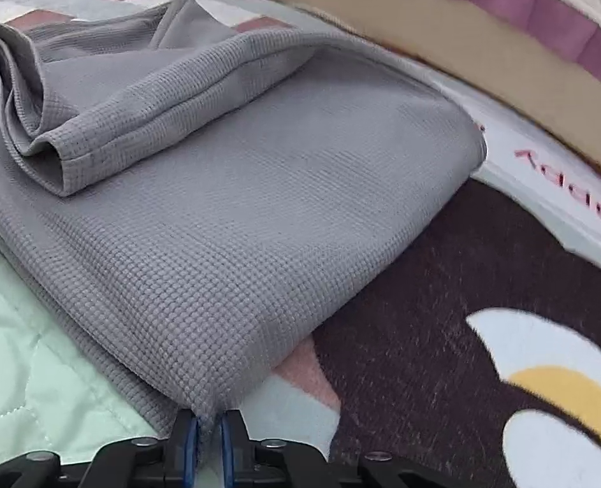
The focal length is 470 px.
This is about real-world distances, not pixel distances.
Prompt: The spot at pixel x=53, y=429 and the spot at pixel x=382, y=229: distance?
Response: ~163 mm

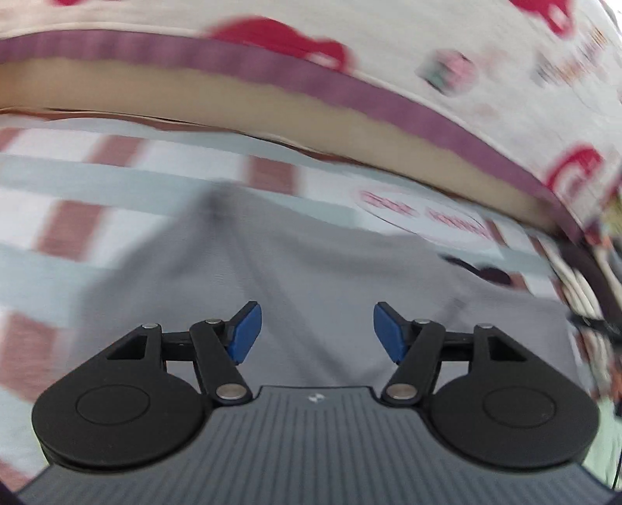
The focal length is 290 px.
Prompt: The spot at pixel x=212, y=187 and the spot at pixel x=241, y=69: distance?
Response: ~167 mm

